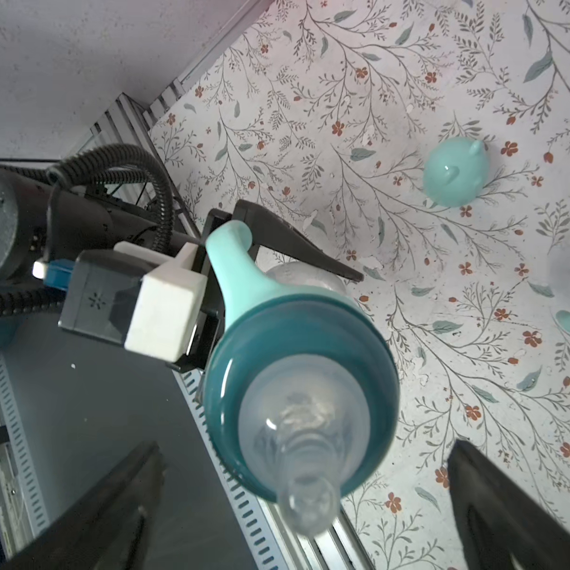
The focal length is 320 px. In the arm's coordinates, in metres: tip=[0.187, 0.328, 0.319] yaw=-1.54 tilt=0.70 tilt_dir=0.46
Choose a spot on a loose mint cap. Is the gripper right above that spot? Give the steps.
Loose mint cap: at (456, 170)
Spot straight below the gripper: (307, 461)
Gap right in the picture ≈ 0.076 m
Gap up in the picture ≈ 0.196 m
Picture right, in the arm's axes = (cos(yaw), sin(yaw)) = (cos(-1.54), sin(-1.54)) = (0.031, -1.000)
Picture up, in the arm's axes = (-sin(yaw), cos(yaw)) = (1.000, 0.031)
Move = gap right × picture right + gap up × picture up = 0.076 × (0.031, -1.000) + 0.196 × (1.000, 0.031) = (0.198, -0.070) m
Target = tip + move = (0.187, 0.328) + (0.198, -0.070) = (0.385, 0.258) m
Distance to move = √(0.198² + (-0.070)²) = 0.210 m
Lined up (within 0.02 m)? 0.210 ≥ 0.02, so no
